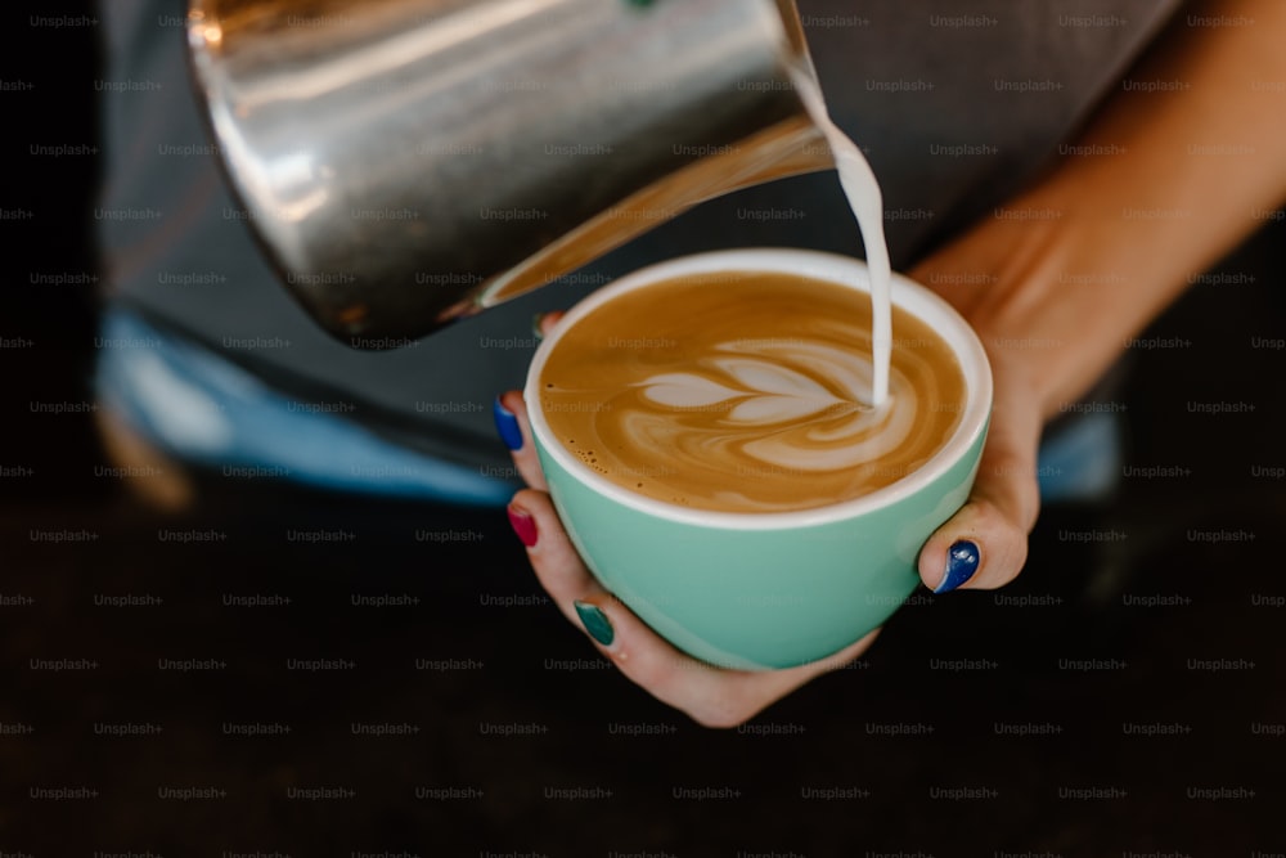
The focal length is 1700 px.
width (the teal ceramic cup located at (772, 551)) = 4 inches.
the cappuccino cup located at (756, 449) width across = 4 inches.
